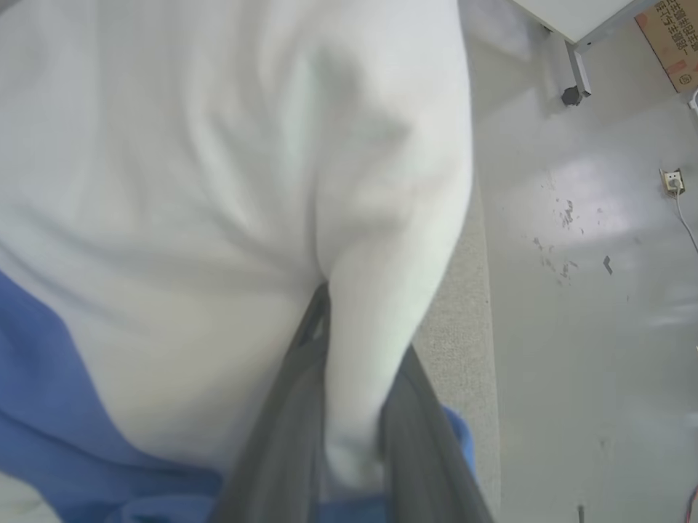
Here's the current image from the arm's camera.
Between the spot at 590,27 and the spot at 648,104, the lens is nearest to the spot at 590,27.
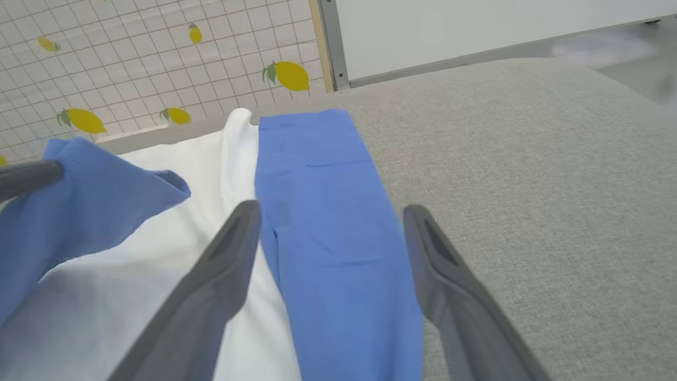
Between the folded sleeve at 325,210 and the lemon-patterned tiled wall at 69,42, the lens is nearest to the folded sleeve.
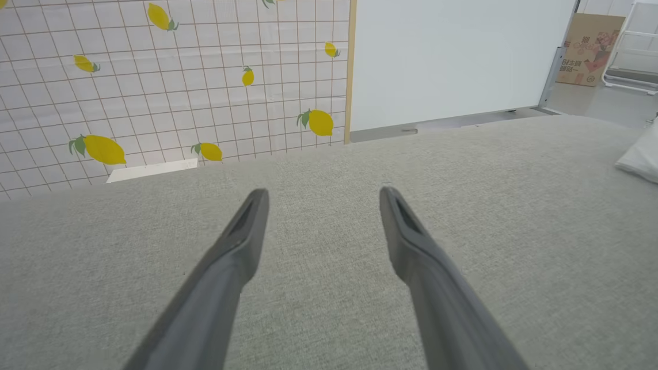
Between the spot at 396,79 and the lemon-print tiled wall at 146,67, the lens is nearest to the lemon-print tiled wall at 146,67.
